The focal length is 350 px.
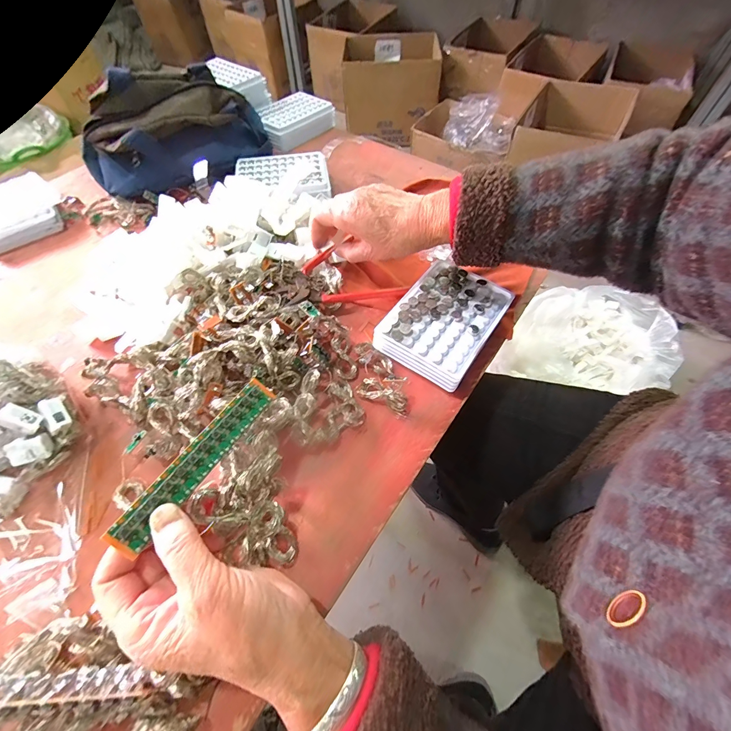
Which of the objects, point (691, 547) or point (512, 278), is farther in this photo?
point (512, 278)

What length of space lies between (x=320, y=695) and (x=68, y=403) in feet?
1.017

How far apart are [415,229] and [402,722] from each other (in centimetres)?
35.4

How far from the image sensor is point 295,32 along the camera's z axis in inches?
58.80

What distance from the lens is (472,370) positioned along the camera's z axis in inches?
13.64

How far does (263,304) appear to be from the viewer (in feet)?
1.134

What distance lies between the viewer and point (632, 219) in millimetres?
269

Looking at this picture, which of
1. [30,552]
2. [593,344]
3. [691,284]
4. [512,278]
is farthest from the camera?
[593,344]

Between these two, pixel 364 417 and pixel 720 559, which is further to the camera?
pixel 364 417

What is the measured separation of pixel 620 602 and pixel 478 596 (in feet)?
2.011

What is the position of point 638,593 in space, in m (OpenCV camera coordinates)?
(0.153, 0.128, 0.195)

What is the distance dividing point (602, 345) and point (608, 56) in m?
1.080

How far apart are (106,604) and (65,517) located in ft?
0.467

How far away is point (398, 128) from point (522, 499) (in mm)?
1524

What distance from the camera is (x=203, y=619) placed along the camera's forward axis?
0.176 m

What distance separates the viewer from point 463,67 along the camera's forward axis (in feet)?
4.150

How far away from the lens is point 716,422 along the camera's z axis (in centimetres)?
16.8

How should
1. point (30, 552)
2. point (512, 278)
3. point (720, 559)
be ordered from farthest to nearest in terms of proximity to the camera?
point (512, 278) → point (30, 552) → point (720, 559)

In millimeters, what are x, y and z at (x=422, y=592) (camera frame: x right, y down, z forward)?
(116, 458, 703)

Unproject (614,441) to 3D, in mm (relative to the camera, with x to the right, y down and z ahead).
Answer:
(247, 76, 344)

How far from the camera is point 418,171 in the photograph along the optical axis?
0.536 m

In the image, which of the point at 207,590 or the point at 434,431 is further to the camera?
the point at 434,431

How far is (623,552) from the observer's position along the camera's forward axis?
21.2 cm
